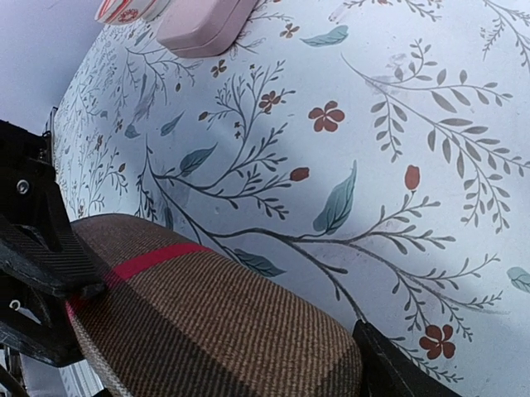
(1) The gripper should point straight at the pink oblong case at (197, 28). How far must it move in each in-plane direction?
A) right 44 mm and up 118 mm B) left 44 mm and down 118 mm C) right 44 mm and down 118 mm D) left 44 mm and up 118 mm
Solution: D) left 44 mm and up 118 mm
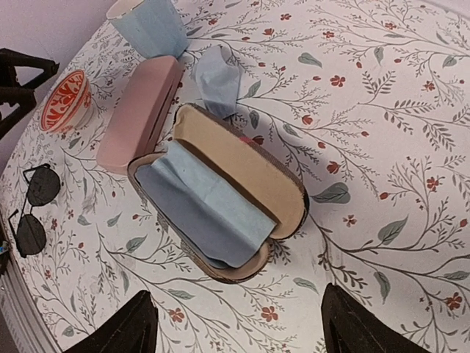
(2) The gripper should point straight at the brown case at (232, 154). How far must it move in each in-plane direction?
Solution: left 4 mm and up 15 mm
